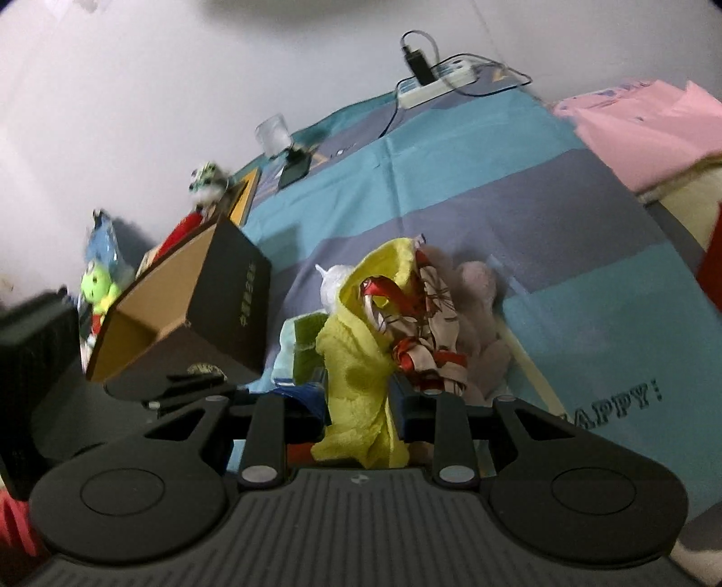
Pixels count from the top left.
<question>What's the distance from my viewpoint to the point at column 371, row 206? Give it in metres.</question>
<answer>0.439 m</answer>
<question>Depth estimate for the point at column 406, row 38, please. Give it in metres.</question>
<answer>0.546 m</answer>
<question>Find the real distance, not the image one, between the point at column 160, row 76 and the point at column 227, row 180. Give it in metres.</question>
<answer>0.337 m</answer>
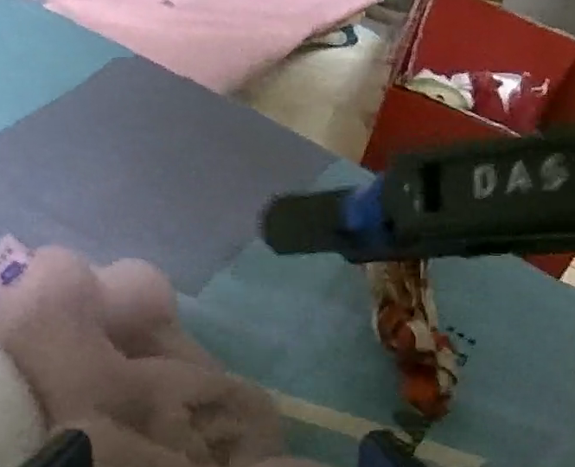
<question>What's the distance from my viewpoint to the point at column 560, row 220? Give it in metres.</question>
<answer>0.114 m</answer>
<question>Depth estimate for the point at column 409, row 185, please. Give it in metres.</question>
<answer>0.137 m</answer>
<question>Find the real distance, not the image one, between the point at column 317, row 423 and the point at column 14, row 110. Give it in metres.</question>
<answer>0.265 m</answer>
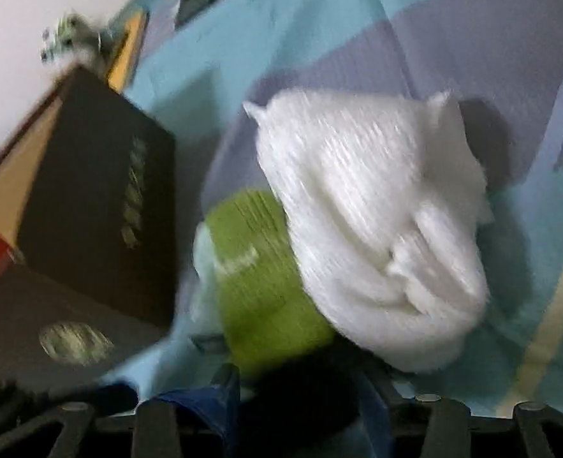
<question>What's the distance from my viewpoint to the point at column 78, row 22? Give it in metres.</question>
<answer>0.689 m</answer>
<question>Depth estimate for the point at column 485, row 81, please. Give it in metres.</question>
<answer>0.219 m</answer>
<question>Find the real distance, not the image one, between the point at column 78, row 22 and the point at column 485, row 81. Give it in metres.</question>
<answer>0.699 m</answer>
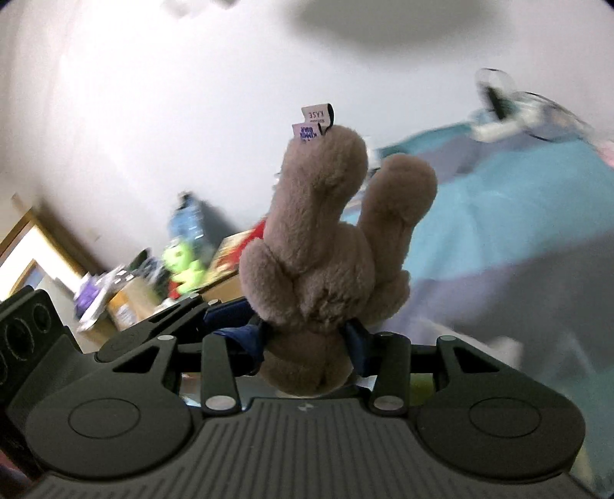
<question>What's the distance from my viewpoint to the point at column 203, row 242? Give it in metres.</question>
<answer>0.933 m</answer>
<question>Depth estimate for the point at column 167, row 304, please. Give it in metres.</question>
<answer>0.868 m</answer>
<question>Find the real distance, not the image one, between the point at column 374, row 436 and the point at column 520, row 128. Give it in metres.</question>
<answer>0.621 m</answer>
